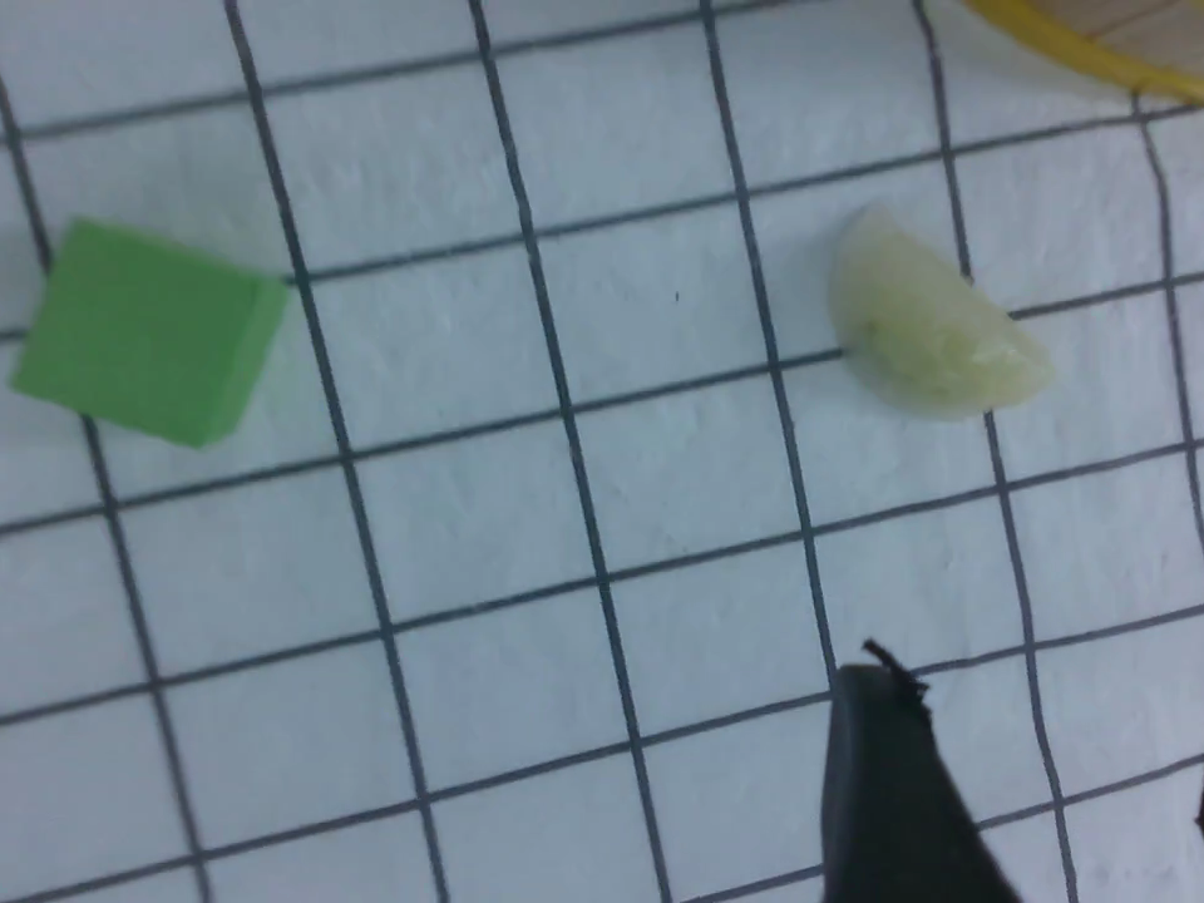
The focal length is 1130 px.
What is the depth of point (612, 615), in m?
0.264
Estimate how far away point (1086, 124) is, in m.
0.273
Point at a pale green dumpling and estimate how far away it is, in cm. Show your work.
Location: (926, 332)
Edge pixels: (831, 255), (1002, 407)
Size in the image = sqrt((1002 - 831)**2 + (407 - 255)**2) = 229 px
Physical size ~ 5.5 cm
Depth = focal length * physical size / size in the image = 1130 * 5.5 / 229 = 27.1 cm
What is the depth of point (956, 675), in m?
0.278
